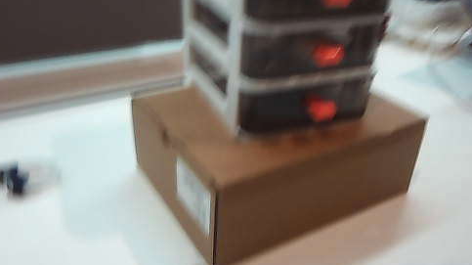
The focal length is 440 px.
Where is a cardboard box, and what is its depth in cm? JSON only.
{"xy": [242, 197], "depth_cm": 33.7}
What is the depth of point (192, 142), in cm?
36.4
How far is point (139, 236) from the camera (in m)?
0.39
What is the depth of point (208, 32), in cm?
41.1
